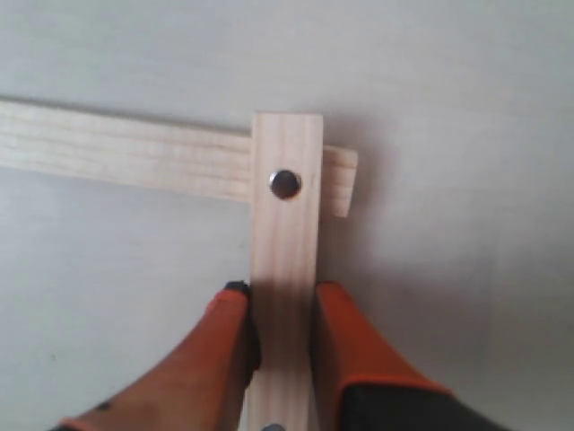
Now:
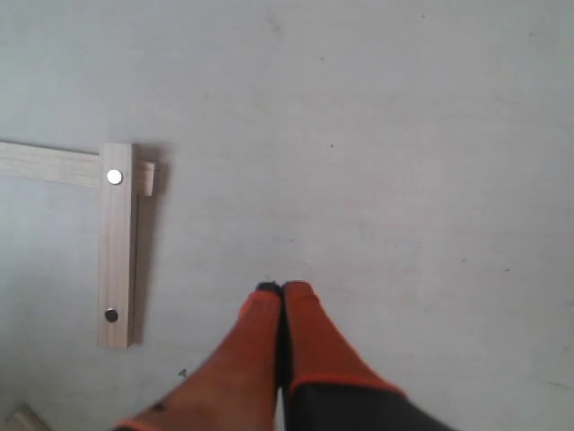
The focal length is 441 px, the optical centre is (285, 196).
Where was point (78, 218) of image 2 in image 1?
[200, 258]
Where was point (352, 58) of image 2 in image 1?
out of view
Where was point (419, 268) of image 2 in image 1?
out of view
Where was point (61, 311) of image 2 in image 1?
hidden
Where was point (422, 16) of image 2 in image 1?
out of view
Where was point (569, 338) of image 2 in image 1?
out of view
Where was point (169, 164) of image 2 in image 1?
[378, 153]
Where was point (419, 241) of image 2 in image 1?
out of view
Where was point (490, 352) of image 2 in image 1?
out of view
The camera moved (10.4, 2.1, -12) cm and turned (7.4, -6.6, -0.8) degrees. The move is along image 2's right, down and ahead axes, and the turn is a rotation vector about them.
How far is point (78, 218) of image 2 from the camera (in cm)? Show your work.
Match in image 1: (200, 258)
Lens distortion: small
With the camera's turn undone = (200, 258) rotated by (-7.4, 6.6, 0.8) degrees = (249, 315)
Parallax in x = 249 - 78 = 171 px
Pixels from centre = 249 - 285 = -36 px
Depth = (focal length * move right - pixels from centre * move ahead) / parallax = (441 * 10.4 - (-36) * (-12)) / 171 = (4586.4 - 432) / 171 = 4154.4 / 171 = 24.3 cm
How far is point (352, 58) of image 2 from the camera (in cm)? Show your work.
Match in image 1: out of view, so can't triangulate
Estimated depth: about 22.8 cm
